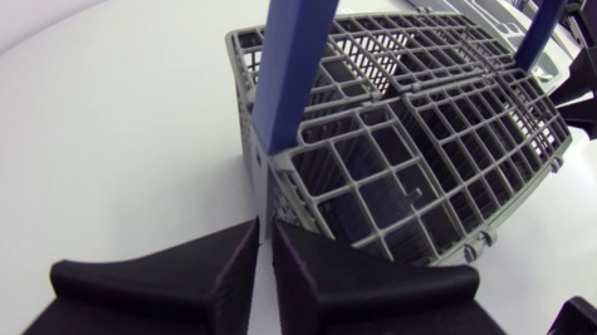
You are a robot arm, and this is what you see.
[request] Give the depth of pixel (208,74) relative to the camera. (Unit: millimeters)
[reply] 285 mm.
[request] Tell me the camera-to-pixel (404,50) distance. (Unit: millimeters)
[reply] 152 mm.
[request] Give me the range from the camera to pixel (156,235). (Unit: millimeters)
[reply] 195 mm.
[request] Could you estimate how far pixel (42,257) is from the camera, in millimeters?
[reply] 162 mm.
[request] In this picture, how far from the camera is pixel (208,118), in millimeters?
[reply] 256 mm.
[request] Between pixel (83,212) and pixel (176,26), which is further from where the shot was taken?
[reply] Pixel (176,26).
